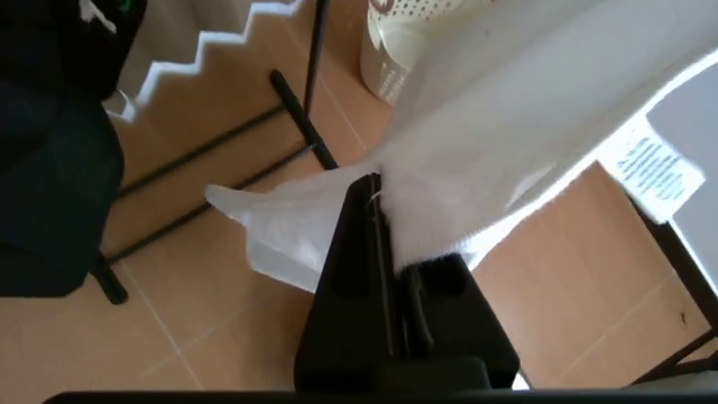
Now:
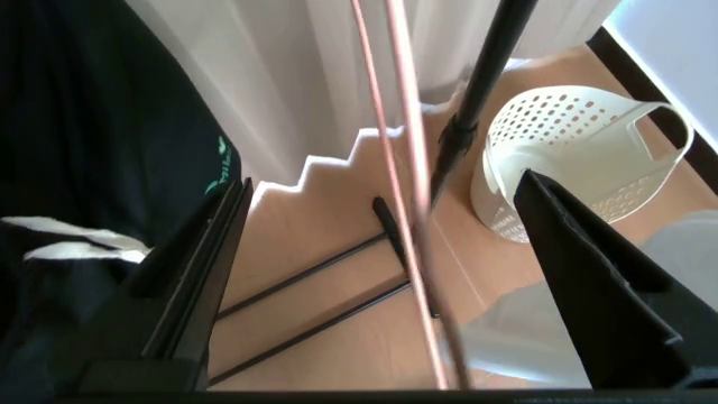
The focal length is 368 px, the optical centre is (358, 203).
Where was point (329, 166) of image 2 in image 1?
[224, 44]
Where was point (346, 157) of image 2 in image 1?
[240, 33]
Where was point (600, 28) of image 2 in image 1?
out of view
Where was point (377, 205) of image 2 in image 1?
[274, 78]
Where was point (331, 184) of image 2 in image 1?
[228, 62]
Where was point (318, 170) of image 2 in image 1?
[213, 48]
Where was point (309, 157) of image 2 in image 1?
[201, 33]
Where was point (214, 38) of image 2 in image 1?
out of view
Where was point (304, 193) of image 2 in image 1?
[202, 73]
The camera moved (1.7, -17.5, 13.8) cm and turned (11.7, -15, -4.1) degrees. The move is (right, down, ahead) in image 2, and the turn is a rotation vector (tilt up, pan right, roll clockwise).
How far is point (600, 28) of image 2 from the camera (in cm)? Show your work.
Same point in image 1: out of view, so can't triangulate
Depth by eye ≈ 129.9 cm
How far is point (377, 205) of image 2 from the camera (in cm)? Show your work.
Same point in image 1: (274, 78)
Lens distortion: small
Without the rotation = (274, 78) rotated by (-11.7, 15, 4.1) degrees = (379, 158)
Parallax in y = 158 - 205 = -47 px
Pixels from centre = 158 - 203 = -45 px
Depth = (focal length · move down - pixels from centre · move ahead) / parallax = (368 · (-17.5) - (-45) · 13.8) / (-47) = (-6440 - (-621)) / (-47) = -5819 / (-47) = 123.8 cm
